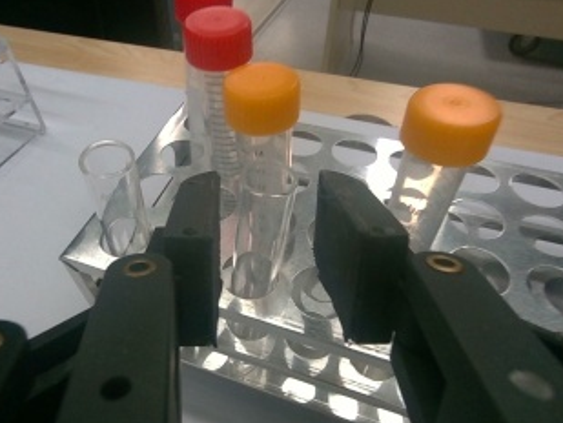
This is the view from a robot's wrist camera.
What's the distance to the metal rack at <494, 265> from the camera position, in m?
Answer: About 0.136 m
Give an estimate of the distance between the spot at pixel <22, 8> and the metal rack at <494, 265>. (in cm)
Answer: About 148.2 cm
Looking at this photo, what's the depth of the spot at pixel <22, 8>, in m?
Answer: About 1.142 m
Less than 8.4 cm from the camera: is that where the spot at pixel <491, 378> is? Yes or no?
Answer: Yes
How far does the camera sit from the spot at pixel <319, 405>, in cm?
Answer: About 15.4 cm
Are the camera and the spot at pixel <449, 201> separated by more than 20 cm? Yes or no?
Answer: No
